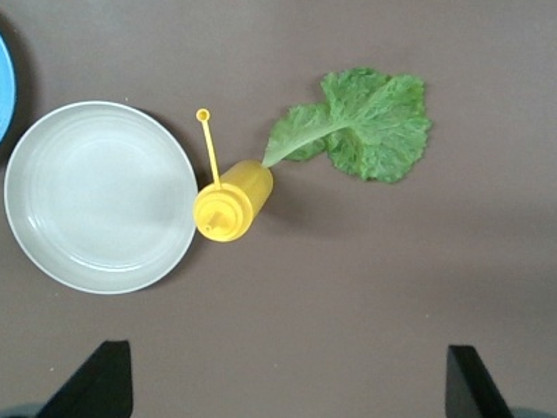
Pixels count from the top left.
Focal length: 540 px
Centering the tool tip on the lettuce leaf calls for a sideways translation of 5.6 centimeters right.
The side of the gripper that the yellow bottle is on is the left.
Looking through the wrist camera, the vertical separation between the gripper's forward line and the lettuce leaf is 5.3 centimeters up.
